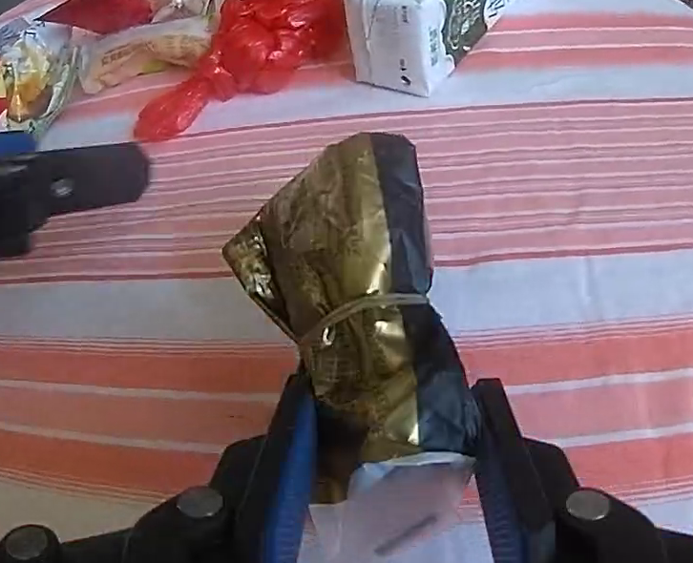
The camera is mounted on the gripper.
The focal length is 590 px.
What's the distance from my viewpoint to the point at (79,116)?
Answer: Approx. 30.3cm
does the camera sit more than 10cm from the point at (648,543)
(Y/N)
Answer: N
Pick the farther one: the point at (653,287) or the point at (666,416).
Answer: The point at (653,287)
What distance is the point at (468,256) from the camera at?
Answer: Approx. 19.7cm
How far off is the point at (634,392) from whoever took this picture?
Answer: Approx. 15.5cm
